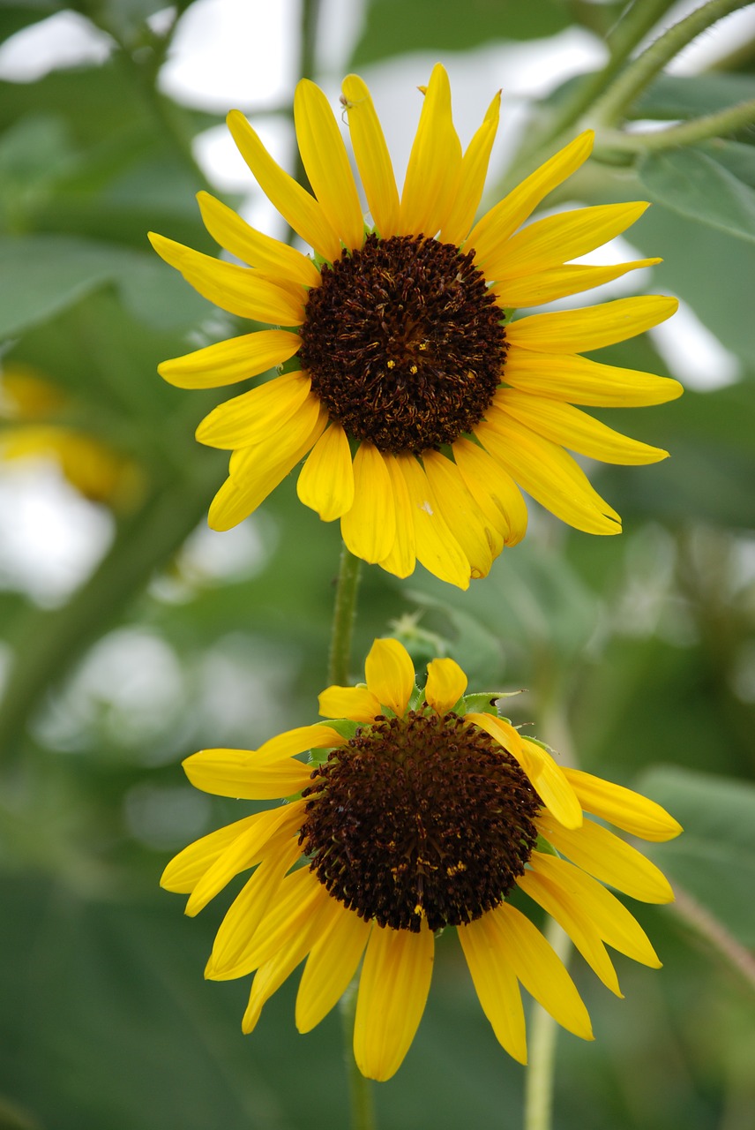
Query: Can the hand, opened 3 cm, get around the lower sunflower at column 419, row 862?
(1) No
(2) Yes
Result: 1
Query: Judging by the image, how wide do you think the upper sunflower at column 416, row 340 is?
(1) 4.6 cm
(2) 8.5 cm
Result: 2
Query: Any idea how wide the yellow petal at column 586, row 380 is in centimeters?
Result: 0.7 cm
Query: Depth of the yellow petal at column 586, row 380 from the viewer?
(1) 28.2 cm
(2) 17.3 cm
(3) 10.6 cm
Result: 1
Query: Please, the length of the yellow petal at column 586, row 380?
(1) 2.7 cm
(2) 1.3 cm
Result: 1
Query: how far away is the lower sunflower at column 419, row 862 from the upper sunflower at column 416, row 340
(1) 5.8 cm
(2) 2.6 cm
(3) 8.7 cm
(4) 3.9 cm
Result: 3
